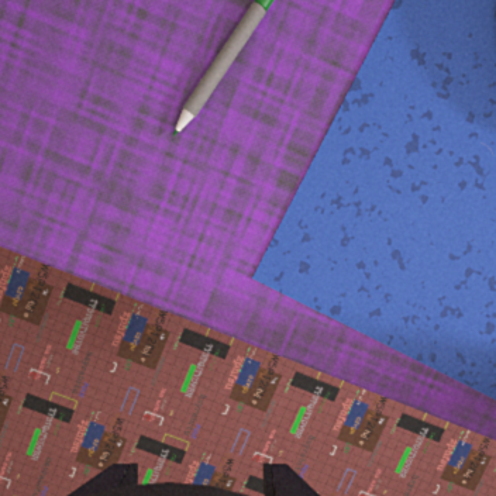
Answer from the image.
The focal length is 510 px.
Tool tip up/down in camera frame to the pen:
up
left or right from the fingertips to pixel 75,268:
left
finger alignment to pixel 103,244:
left: 7.1 cm and up: 5.5 cm
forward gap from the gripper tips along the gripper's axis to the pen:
16.3 cm
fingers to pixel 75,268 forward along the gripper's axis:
17.2 cm
